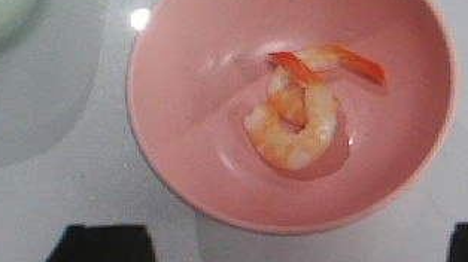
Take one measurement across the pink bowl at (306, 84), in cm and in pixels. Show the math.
True size ≈ 13.3 cm
Edges: (127, 84), (455, 84)
Size in pixels = 455 - 127 = 328 px
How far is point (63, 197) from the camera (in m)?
0.345
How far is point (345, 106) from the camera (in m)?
0.339
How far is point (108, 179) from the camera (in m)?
0.348
